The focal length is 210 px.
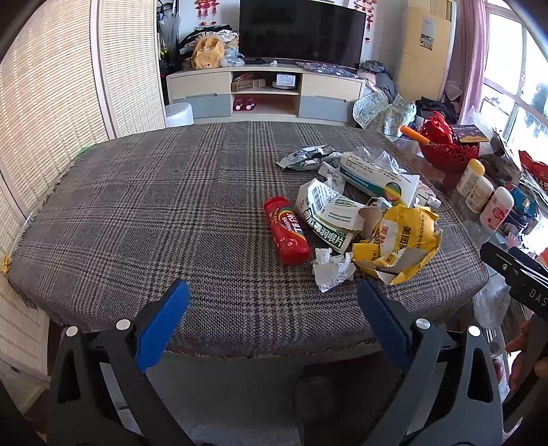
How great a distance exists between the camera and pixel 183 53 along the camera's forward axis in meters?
1.156

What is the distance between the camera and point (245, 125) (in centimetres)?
52.2

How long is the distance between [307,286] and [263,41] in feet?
6.211

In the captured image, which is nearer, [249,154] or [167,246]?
[167,246]

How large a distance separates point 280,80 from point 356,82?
1.857 ft

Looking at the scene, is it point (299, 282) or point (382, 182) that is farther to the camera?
point (382, 182)

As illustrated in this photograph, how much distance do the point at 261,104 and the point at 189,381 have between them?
1.817 m

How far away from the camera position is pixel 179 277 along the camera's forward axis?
0.218m

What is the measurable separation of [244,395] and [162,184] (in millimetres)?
522

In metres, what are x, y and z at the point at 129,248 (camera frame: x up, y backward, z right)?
(-0.037, -0.237, -0.197)

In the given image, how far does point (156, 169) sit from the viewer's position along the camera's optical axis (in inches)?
14.51

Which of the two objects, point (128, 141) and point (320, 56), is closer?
point (128, 141)

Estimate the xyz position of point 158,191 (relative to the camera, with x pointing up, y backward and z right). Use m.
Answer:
(0.051, -0.321, -0.198)

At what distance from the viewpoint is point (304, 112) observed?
1431 millimetres

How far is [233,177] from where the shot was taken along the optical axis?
1.152ft

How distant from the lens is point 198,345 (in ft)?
0.597

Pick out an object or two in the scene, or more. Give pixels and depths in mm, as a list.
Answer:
- red candy tube [287,230]: 240 mm
- silver foil wrapper [303,156]: 357 mm
- crumpled white paper scrap [332,269]: 196 mm
- torn white barcode carton [325,214]: 270 mm
- white medicine box [377,180]: 288 mm
- plaid tablecloth [154,206]: 295 mm

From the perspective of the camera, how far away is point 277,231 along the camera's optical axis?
244mm
